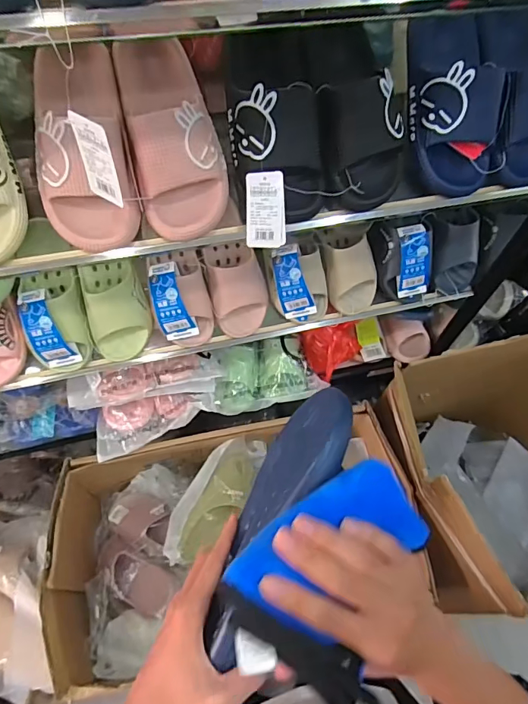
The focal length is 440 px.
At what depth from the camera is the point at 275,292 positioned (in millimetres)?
809

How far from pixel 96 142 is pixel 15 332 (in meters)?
0.435

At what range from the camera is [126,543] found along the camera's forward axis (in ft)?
3.348

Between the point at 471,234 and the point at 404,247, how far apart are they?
0.147m

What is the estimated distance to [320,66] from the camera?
57.5cm

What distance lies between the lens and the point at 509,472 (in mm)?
1158

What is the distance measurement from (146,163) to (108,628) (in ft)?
2.937

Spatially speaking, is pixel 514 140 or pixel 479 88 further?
pixel 514 140

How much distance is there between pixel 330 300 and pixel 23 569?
808 millimetres

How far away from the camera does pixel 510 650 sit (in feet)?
4.653

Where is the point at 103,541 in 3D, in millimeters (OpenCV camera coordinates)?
(-387, 457, 1069)

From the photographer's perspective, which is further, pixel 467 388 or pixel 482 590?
pixel 467 388

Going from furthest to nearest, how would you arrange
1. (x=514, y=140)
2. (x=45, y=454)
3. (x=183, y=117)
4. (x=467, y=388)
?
(x=467, y=388), (x=45, y=454), (x=514, y=140), (x=183, y=117)

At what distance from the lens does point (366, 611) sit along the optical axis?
11.87 inches

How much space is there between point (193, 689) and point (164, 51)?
66.1 cm

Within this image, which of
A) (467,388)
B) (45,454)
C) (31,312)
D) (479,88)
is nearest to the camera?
(479,88)

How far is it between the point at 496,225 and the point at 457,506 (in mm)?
528

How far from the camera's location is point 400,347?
1067mm

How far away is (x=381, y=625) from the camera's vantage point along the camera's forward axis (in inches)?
11.83

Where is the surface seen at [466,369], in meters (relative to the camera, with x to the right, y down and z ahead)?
(0.681, 0.060, 1.486)

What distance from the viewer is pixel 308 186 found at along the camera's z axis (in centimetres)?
58.8

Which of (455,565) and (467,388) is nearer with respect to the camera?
(455,565)

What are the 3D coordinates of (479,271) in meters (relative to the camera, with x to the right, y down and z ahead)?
(0.427, -0.160, 0.876)
